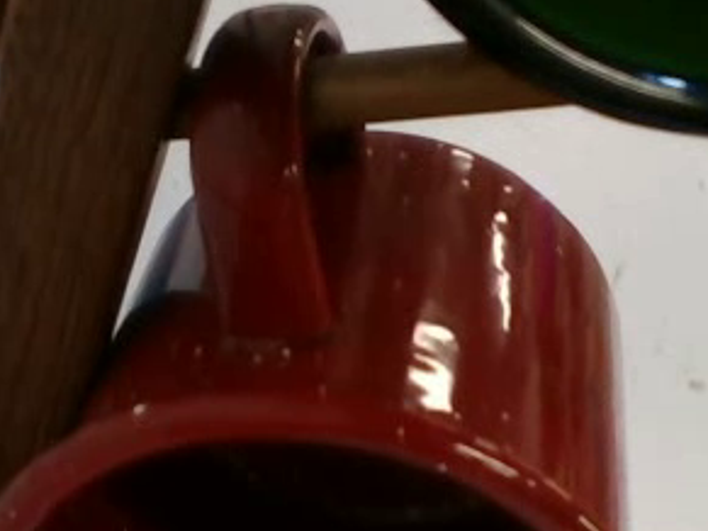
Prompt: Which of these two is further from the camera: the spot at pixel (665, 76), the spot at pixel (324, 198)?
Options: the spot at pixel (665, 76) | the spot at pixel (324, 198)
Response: the spot at pixel (324, 198)

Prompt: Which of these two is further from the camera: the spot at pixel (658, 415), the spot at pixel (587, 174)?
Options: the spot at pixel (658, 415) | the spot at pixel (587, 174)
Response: the spot at pixel (587, 174)

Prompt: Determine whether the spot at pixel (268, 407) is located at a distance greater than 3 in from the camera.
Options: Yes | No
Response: Yes

